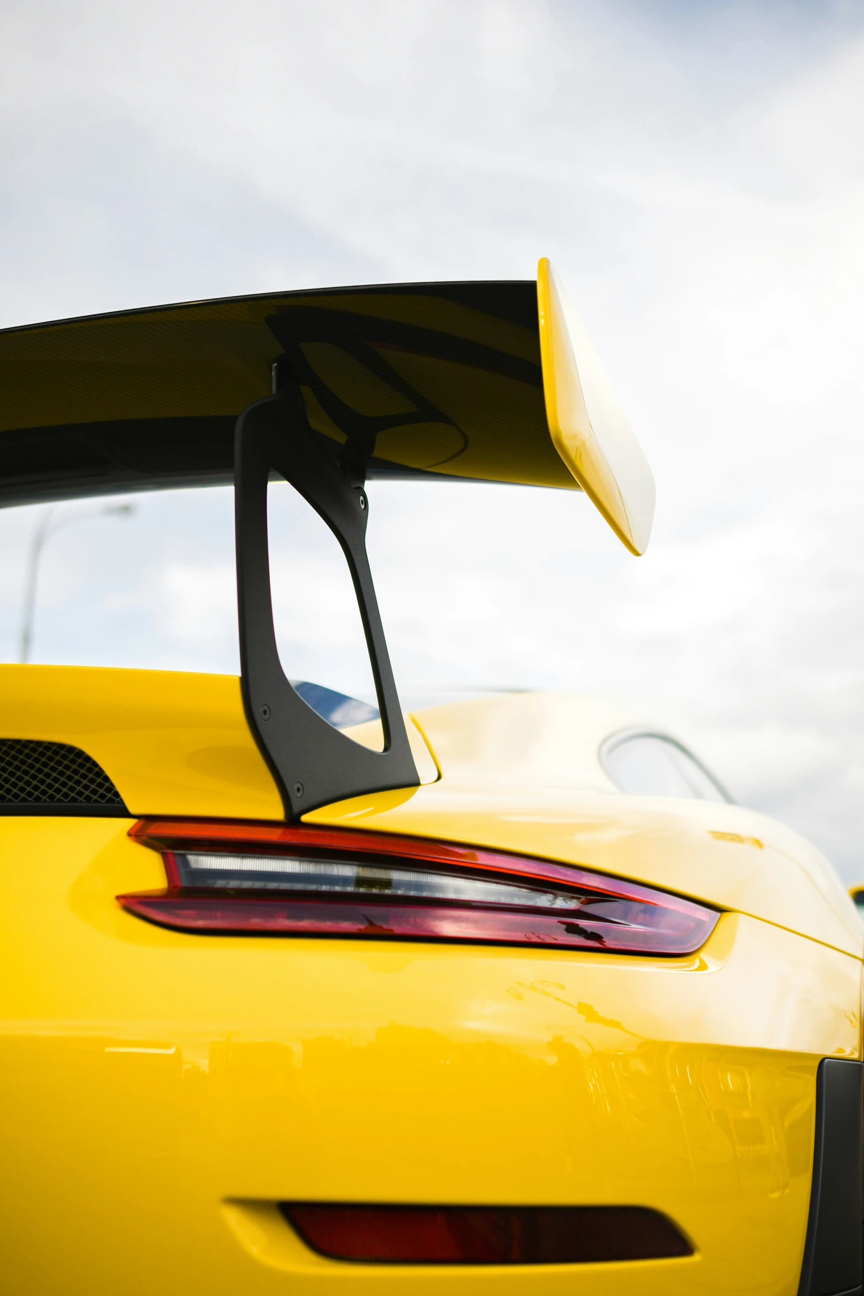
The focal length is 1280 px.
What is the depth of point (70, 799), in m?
1.06
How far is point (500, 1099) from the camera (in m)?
0.92
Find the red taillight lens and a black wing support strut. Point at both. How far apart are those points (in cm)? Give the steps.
Red taillight lens: at (398, 893), depth ≈ 98.9 cm
Black wing support strut: at (266, 681), depth ≈ 103.9 cm
Difference across the image ≈ 19.6 cm
Depth difference = 103.9 - 98.9 = 5.0 cm
Straight-line distance = √(difference across the image² + depth difference²) = √(19.6² + 5.0²) = 20.2 cm
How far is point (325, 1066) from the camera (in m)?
0.91
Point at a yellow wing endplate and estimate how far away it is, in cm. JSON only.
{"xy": [590, 418], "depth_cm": 99.0}
